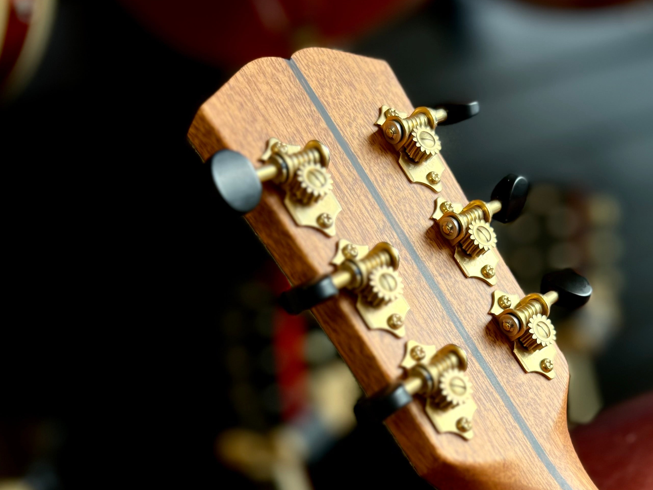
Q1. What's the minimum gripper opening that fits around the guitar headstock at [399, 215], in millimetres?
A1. Roughly 88 millimetres

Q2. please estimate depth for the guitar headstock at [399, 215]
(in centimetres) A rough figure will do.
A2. Roughly 33 centimetres

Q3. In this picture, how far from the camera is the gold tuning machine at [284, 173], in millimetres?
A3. Roughly 292 millimetres

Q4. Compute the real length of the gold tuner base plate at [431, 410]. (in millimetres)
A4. Roughly 38 millimetres

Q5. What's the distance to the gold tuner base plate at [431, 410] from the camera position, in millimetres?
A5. Roughly 302 millimetres

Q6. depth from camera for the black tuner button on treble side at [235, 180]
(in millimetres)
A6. Roughly 275 millimetres

